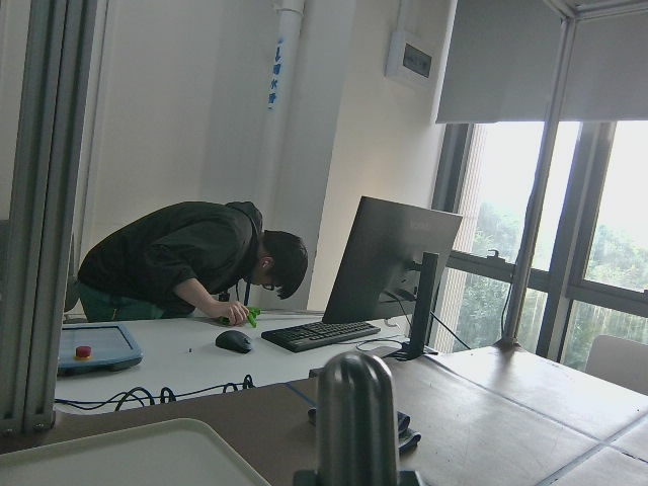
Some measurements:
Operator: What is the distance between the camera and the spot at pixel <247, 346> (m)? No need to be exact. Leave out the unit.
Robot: 1.2
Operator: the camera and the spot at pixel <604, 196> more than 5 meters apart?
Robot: no
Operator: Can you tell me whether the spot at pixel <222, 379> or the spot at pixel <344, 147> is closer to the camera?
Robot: spot at pixel <222, 379>
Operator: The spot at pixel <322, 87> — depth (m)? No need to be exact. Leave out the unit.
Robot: 2.5
